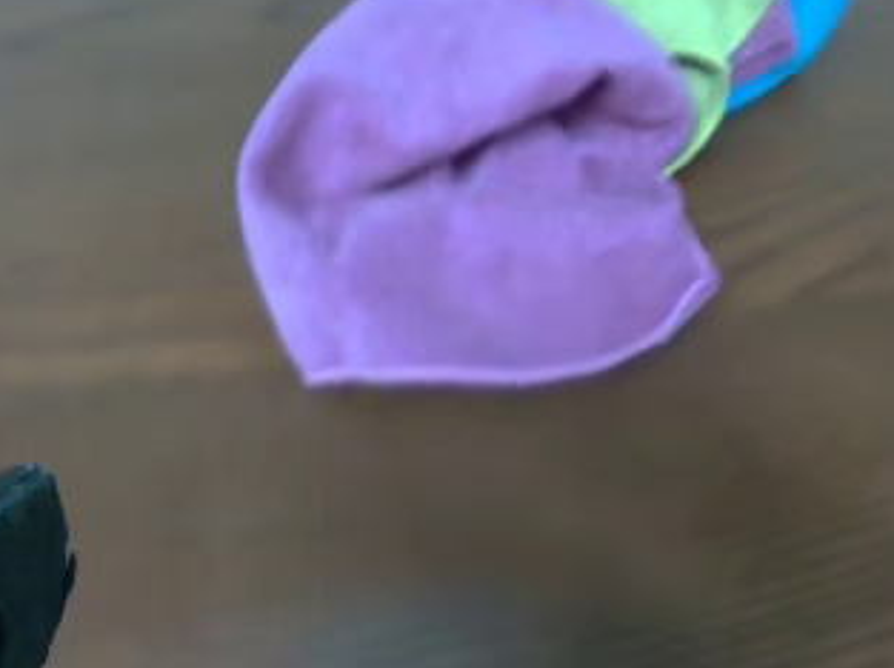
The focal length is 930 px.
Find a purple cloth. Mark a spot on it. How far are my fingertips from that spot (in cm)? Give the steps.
Where the fingertips would meet: pixel (507, 558), depth ≈ 9.5 cm
Purple cloth: pixel (469, 235), depth ≈ 32.4 cm
Forward = object depth − fingertip depth = 32.4 − 9.5 = 22.9 cm
Right of the fingertips ≈ -1.3 cm
Down from the fingertips ≈ -2.9 cm
Straight-line distance = √(forward² + right² + down²) = √(22.9² + (-1.3)² + (-2.9)²) = 23.1 cm
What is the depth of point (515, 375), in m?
0.31
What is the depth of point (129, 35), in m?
0.49
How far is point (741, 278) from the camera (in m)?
0.36
